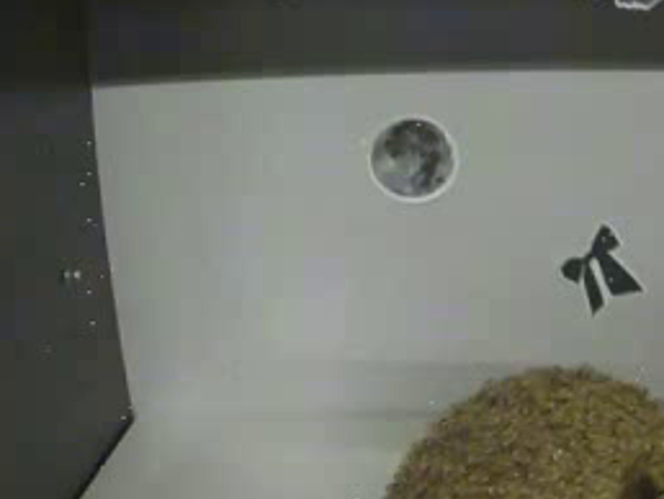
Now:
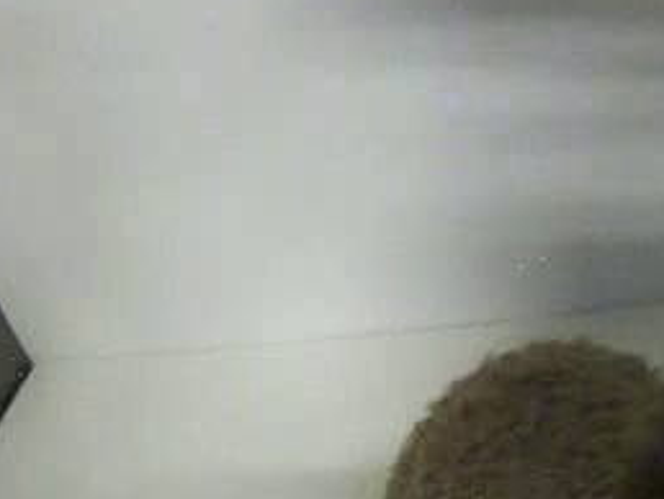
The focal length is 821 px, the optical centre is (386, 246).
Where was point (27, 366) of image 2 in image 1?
[131, 418]
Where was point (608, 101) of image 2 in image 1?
[516, 288]
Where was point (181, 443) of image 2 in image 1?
[242, 460]
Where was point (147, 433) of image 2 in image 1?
[219, 454]
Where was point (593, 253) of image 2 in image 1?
[499, 374]
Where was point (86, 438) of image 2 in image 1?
[176, 455]
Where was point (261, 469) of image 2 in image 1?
[295, 474]
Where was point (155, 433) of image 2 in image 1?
[224, 455]
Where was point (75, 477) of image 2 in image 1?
[172, 473]
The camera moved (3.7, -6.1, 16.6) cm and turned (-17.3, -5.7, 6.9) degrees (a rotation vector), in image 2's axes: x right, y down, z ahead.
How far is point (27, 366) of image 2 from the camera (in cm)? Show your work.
In image 1: (131, 418)
Lens distortion: too large to triangulate
Depth by eye ≈ 27.2 cm
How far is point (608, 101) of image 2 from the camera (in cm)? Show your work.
In image 1: (516, 288)
Lens distortion: too large to triangulate
Depth by eye ≈ 20.7 cm
